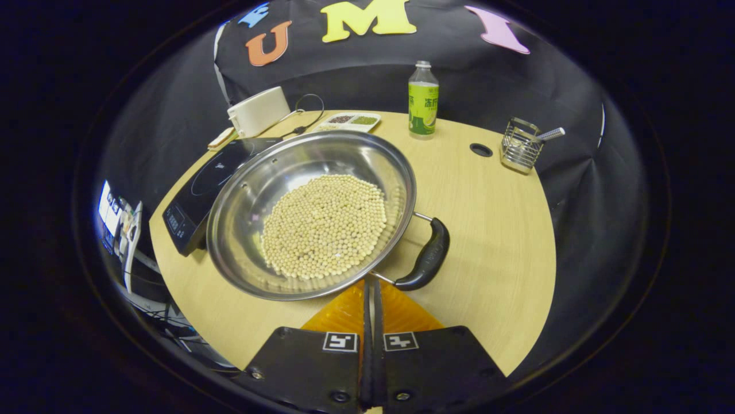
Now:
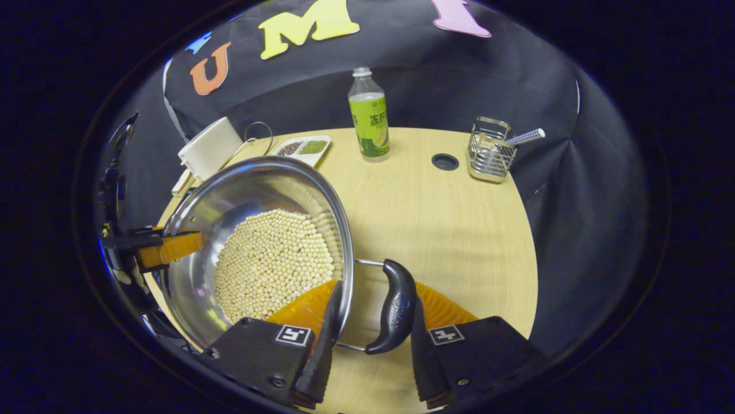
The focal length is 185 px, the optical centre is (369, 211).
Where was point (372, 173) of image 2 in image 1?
[417, 148]
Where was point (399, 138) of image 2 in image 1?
[443, 126]
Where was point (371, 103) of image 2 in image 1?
[428, 89]
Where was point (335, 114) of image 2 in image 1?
[386, 99]
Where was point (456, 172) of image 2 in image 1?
[490, 159]
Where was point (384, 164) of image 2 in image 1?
[429, 142]
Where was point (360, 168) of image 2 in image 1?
[407, 142]
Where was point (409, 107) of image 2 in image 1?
[452, 104]
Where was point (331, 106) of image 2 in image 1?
[383, 92]
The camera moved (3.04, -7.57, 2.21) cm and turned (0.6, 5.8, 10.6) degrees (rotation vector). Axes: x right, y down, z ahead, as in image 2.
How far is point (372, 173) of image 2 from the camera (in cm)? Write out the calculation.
Same point in image 1: (417, 148)
Lens distortion: too large to triangulate
Depth ~ 34.6 cm
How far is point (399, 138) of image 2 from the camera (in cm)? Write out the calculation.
Same point in image 1: (443, 126)
Lens distortion: too large to triangulate
Depth ~ 41.5 cm
